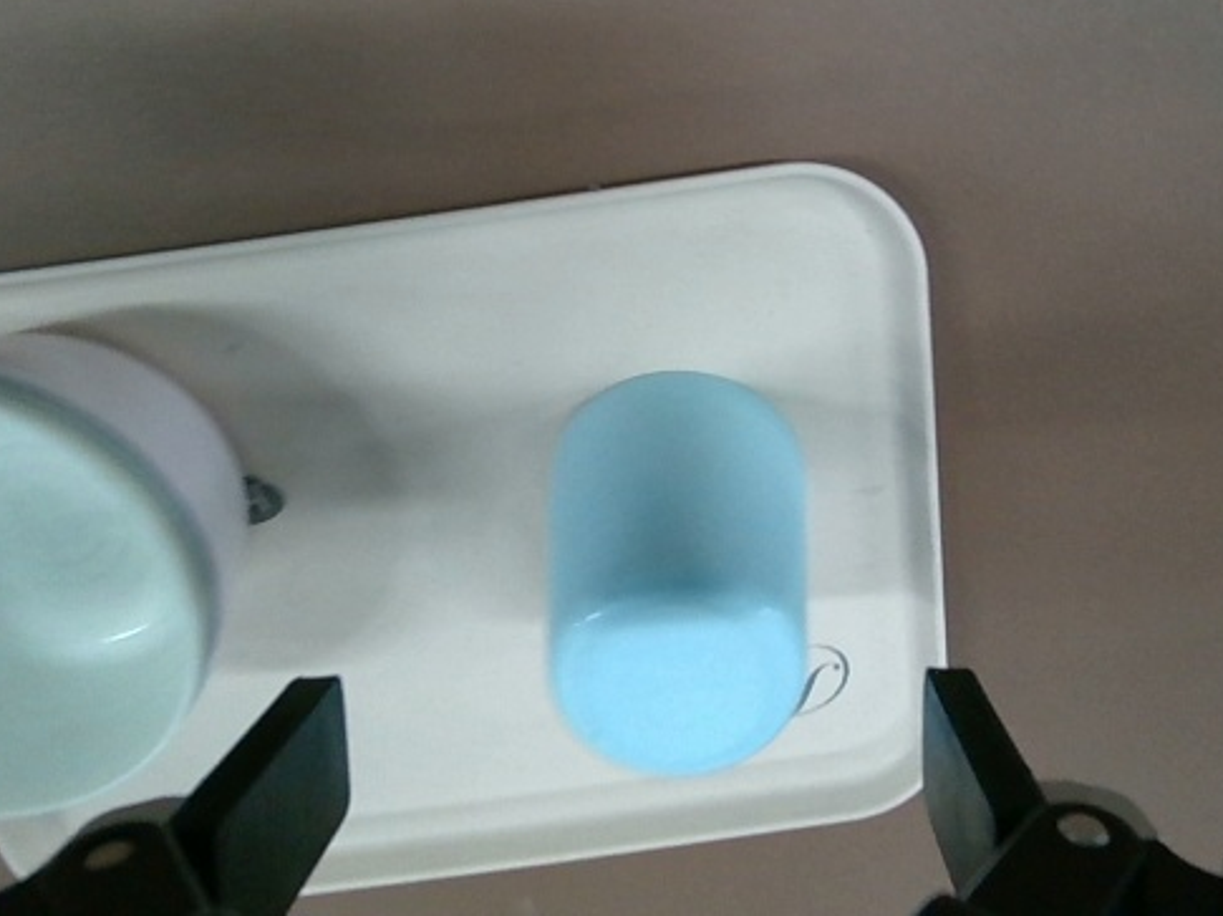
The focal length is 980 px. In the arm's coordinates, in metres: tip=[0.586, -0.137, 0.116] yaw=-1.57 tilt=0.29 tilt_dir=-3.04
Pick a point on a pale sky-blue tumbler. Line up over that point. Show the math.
Pale sky-blue tumbler: pixel (674, 569)
Spot straight below the gripper: (645, 537)
Gap right in the image ≈ 0.007 m
Gap up in the image ≈ -0.001 m
Image right, in the arm's axes = (cos(yaw), sin(yaw)) = (cos(-1.57), sin(-1.57)) = (0.001, -1.000)
Image up, in the arm's axes = (-sin(yaw), cos(yaw)) = (1.000, 0.001)
Move = gap right * image right + gap up * image up = 0.007 * (0.001, -1.000) + (-0.001) * (1.000, 0.001) = (-0.001, -0.007) m
Target = tip + move = (0.586, -0.137) + (-0.001, -0.007) = (0.585, -0.144) m
Distance to move = sqrt((-0.001)^2 + (-0.007)^2) = 0.007 m
Already lined up (within 0.02 m)? 0.007 < 0.02, so yes
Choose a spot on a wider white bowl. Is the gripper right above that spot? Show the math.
Wider white bowl: pixel (28, 604)
Spot straight below the gripper: (645, 537)
Gap right in the image ≈ -0.177 m
Gap up in the image ≈ -0.051 m
Image right, in the arm's axes = (cos(yaw), sin(yaw)) = (cos(-1.57), sin(-1.57)) = (0.001, -1.000)
Image up, in the arm's axes = (-sin(yaw), cos(yaw)) = (1.000, 0.001)
Move = gap right * image right + gap up * image up = -0.177 * (0.001, -1.000) + (-0.051) * (1.000, 0.001) = (-0.051, 0.177) m
Target = tip + move = (0.586, -0.137) + (-0.051, 0.177) = (0.535, 0.040) m
Distance to move = sqrt((-0.051)^2 + 0.177^2) = 0.184 m
Lined up (within 0.02 m)? 0.184 >= 0.02, so no
